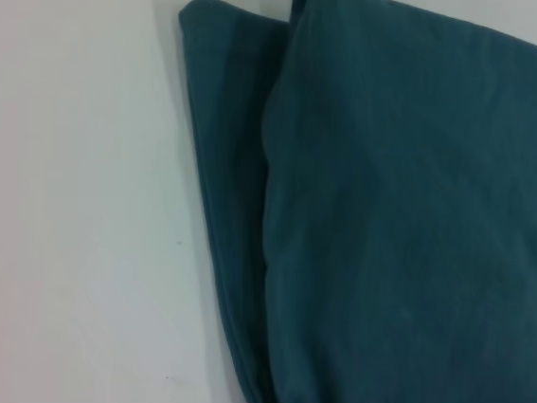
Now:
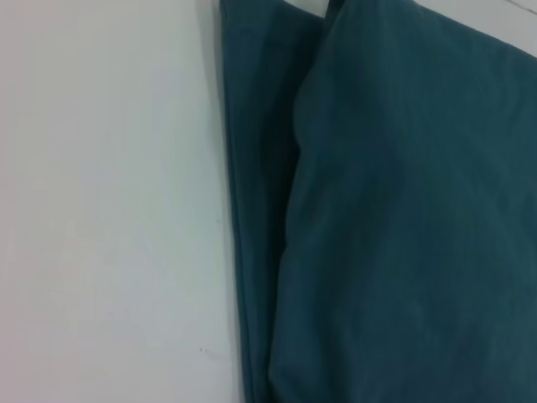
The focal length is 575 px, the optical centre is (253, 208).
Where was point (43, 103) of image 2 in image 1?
[3, 149]
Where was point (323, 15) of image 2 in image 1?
[287, 20]
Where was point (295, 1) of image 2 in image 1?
[257, 8]
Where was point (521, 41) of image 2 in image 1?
[500, 17]
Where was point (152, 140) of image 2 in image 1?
[119, 172]
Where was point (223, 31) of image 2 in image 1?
[184, 50]
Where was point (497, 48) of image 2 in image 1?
[471, 32]
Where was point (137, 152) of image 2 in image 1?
[105, 186]
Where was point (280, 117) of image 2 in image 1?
[250, 131]
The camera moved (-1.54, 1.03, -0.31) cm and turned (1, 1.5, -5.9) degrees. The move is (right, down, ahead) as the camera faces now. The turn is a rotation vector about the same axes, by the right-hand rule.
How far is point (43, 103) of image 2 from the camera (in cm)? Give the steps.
Match in image 1: (3, 149)
Lens distortion: small
Corrected for the turn = (3, 149) rotated by (-1, -1.5, 5.9) degrees = (-8, 132)
Disparity in x = -8 - 43 = -51 px
Pixels from centre = -8 - 253 = -261 px
Depth = (focal length · move right - pixels from centre · move ahead) / disparity = (575 · (-1.54) - (-261) · (-0.31)) / (-51) = (-885.5 - 80.91) / (-51) = -966.41 / (-51) = 18.9 cm
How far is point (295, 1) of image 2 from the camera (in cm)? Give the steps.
Match in image 1: (257, 8)
Lens distortion: small
Corrected for the turn = (257, 8) rotated by (-1, -1.5, 5.9) degrees = (262, 20)
Disparity in x = 262 - 295 = -33 px
Pixels from centre = 262 - 253 = 9 px
Depth = (focal length · move right - pixels from centre · move ahead) / disparity = (575 · (-1.54) - 9 · (-0.31)) / (-33) = (-885.5 - (-2.79)) / (-33) = -882.71 / (-33) = 26.7 cm
